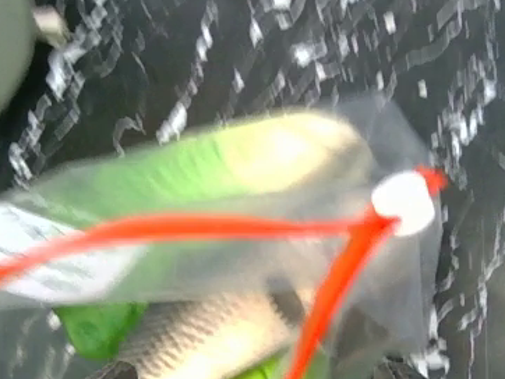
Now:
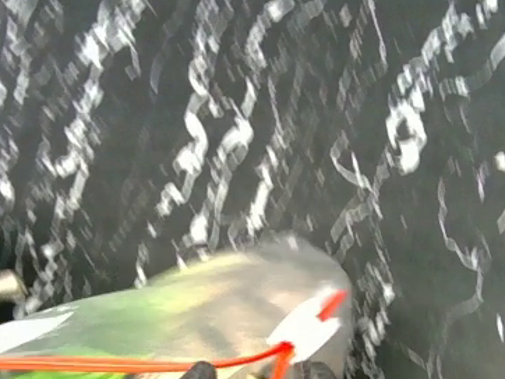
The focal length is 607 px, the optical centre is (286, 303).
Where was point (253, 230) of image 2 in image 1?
[346, 2]
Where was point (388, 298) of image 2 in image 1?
[488, 97]
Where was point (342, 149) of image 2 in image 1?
out of view
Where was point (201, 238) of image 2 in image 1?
[283, 3]
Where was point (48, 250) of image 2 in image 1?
out of view
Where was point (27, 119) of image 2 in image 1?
out of view
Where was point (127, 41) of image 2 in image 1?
out of view
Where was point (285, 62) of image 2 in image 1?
out of view
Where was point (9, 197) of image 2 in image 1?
out of view
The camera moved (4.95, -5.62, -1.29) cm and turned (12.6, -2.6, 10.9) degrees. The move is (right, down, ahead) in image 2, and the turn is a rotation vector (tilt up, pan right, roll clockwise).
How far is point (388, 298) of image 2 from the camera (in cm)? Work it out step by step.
Same point in image 1: (488, 97)
Lens distortion: small
Corrected for the turn = (488, 97) rotated by (-12.6, 2.6, -10.9) degrees = (478, 200)
Shift in y = 200 - 298 = -98 px
Pixels from centre = 200 - 303 = -103 px
Depth = (focal length × move down - pixels from centre × move ahead) / shift = (607 × (-5.62) - (-103) × (-1.29)) / (-98) = (-3411.34 - 132.87) / (-98) = -3544.21 / (-98) = 36.2 cm
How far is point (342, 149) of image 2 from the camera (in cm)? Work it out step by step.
Same point in image 1: out of view, so can't triangulate
Estimated depth ≈ 39.3 cm
